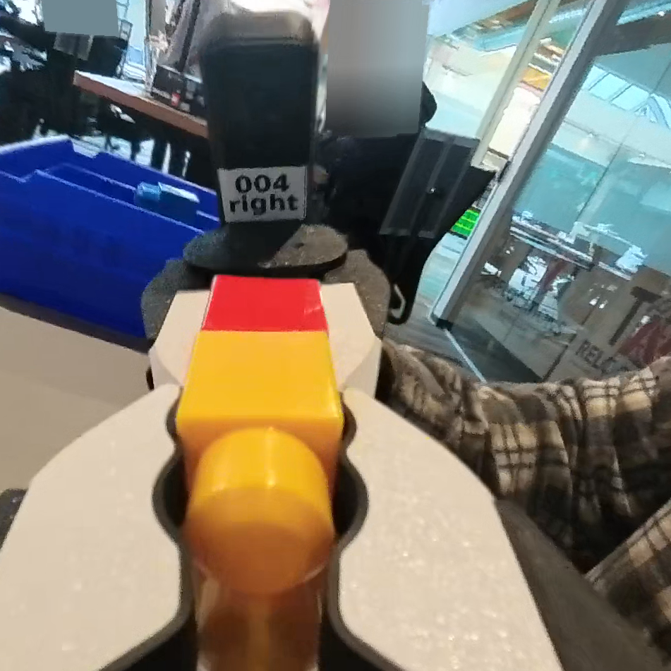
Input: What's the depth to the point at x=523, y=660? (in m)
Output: I'd estimate 0.066 m.
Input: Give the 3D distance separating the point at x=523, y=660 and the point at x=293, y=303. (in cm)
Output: The distance is about 10.6 cm.
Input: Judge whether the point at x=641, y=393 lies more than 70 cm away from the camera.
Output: No
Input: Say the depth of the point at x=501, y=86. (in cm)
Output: 507.9 cm.
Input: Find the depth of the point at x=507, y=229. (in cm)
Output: Around 427.9 cm.
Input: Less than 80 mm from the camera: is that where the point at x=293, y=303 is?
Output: No
